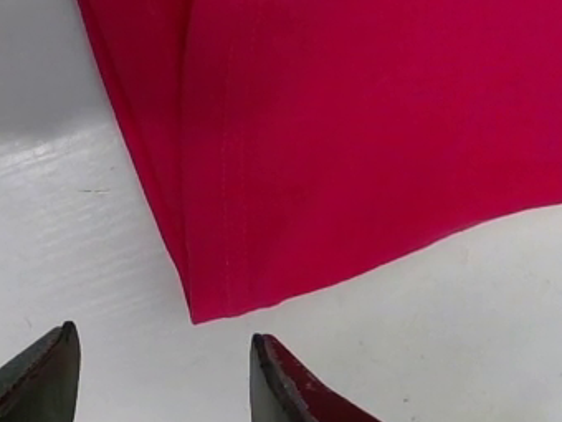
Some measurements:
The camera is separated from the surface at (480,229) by 26.9 centimeters.
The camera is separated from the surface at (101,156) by 19.9 centimeters.
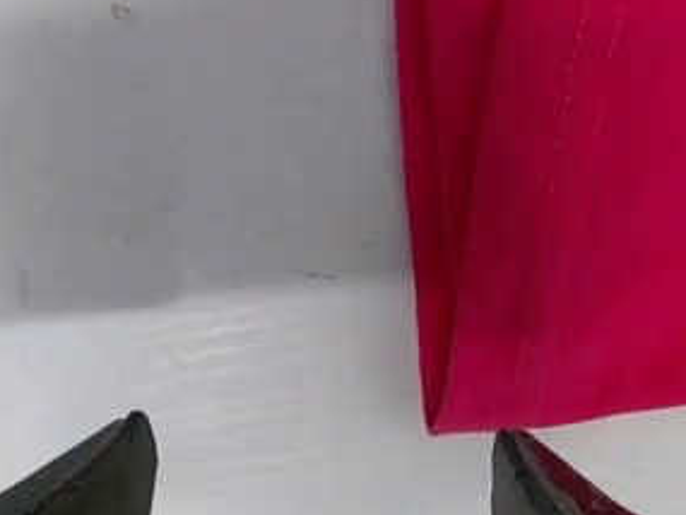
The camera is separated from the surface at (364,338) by 18.3 centimeters.
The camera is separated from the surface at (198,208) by 16.6 centimeters.
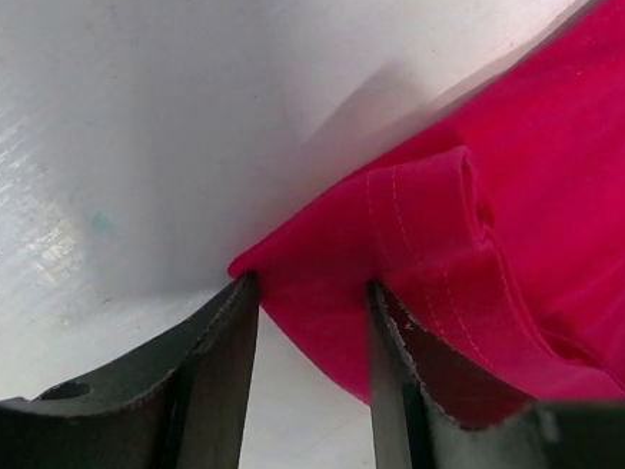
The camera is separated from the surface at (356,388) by 17.3 centimeters.
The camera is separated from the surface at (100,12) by 11.1 centimeters.
